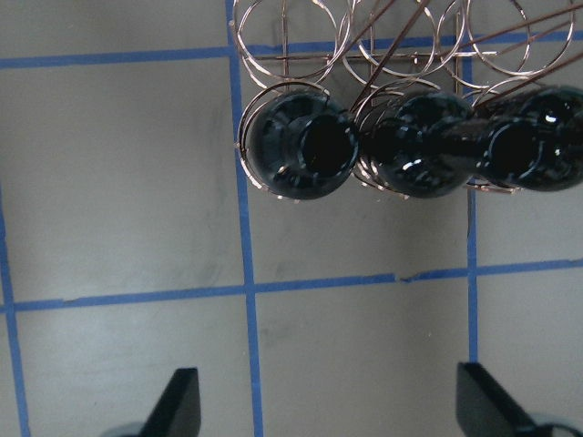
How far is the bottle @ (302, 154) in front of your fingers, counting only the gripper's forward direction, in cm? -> In the pointing direction, the distance still to close between the jaws and the bottle @ (302, 154) is 2.4 cm.
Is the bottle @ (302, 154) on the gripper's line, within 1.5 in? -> no
